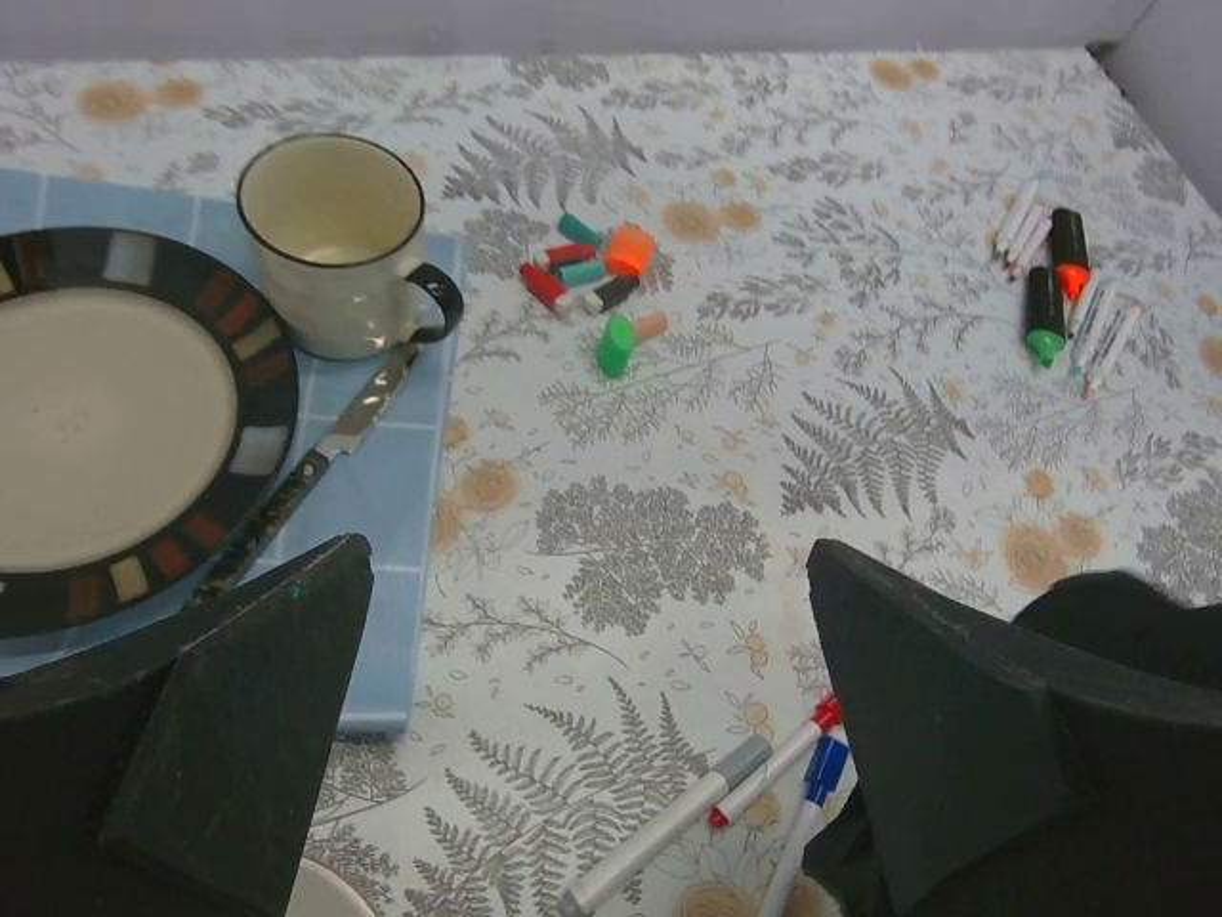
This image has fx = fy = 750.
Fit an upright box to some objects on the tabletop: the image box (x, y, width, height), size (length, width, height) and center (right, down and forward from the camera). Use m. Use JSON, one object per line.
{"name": "green marker cap", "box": [596, 313, 40, 65], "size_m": [0.022, 0.018, 0.030], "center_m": [0.001, -0.065, 0.447]}

